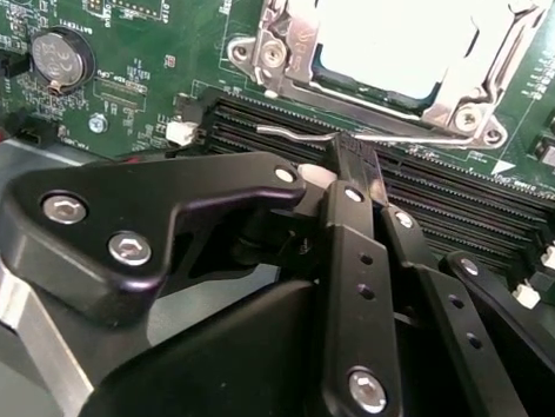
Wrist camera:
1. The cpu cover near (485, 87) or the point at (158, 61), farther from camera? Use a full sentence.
As for the cpu cover near (485, 87) and the point at (158, 61), the farther away is the point at (158, 61).
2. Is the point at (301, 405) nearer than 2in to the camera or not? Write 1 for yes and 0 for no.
0
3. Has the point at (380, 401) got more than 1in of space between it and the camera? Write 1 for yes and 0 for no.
1
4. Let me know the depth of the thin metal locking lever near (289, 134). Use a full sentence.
The thin metal locking lever near (289, 134) has a depth from the camera of 6.8in.
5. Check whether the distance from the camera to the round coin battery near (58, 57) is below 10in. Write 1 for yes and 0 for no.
1
